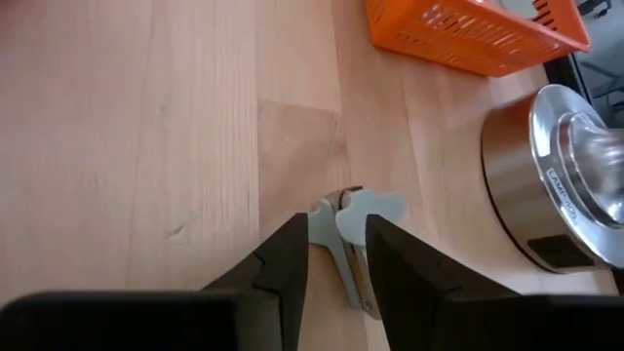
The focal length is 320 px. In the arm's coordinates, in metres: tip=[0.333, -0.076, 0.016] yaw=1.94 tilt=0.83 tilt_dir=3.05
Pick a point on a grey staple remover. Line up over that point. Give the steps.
Grey staple remover: at (343, 216)
Spot straight below the gripper: (301, 242)
Error right in the picture ~ 0.007 m
Error up in the picture ~ 0.007 m
Picture right, in the arm's axes = (cos(yaw), sin(yaw)) = (cos(1.94), sin(1.94)) = (-0.361, 0.933)
Picture up, in the arm's axes = (-sin(yaw), cos(yaw)) = (-0.933, -0.361)
Move = error right * picture right + error up * picture up = 0.007 * (-0.361, 0.933) + 0.007 * (-0.933, -0.361) = (-0.009, 0.004) m
Target = tip + move = (0.333, -0.076) + (-0.009, 0.004) = (0.324, -0.072) m
Distance to move = sqrt((-0.009)**2 + 0.004**2) = 0.010 m
Lined up before the move (within 0.02 m)? 0.010 < 0.02, so yes
